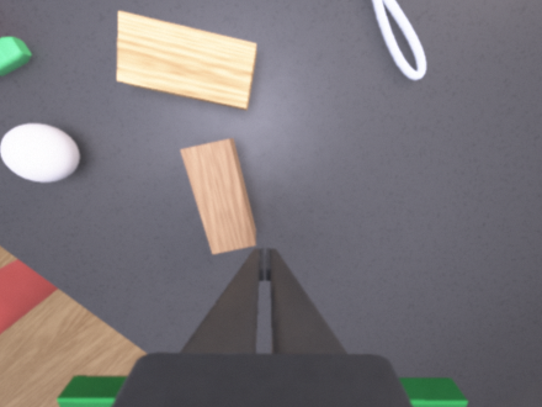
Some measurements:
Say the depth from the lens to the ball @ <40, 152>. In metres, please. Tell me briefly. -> From the lens, the ball @ <40, 152> is about 0.159 metres away.
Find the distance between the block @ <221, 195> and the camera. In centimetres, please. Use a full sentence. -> The distance between the lens and the block @ <221, 195> is 18.3 centimetres.
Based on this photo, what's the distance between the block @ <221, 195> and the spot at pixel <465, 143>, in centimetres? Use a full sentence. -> The distance separating the block @ <221, 195> and the spot at pixel <465, 143> is roughly 21.8 centimetres.
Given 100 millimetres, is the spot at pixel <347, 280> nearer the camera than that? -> No
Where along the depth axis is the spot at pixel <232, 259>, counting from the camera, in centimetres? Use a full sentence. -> The distance between the lens and the spot at pixel <232, 259> is 23.4 centimetres.
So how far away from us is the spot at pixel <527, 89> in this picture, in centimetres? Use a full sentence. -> From the viewpoint of this photo, the spot at pixel <527, 89> is 20.2 centimetres away.
